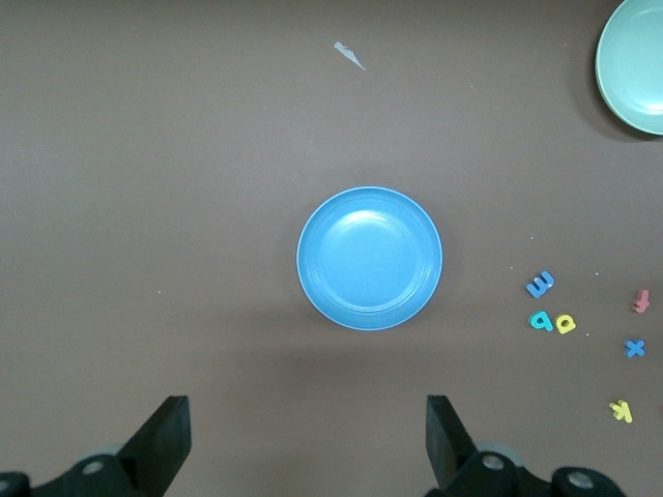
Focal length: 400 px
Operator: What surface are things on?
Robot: A plain grey-brown surface
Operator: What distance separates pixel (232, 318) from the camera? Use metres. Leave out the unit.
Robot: 0.581
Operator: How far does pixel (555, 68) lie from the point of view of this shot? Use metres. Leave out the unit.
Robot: 0.545
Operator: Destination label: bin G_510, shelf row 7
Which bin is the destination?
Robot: G_510
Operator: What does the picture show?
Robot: A blue plate sits on a grey-brown surface with small colourful letter-like pieces to its right, part of a pale teal dish in the top right corner, and dark gripper parts along the bottom edge.
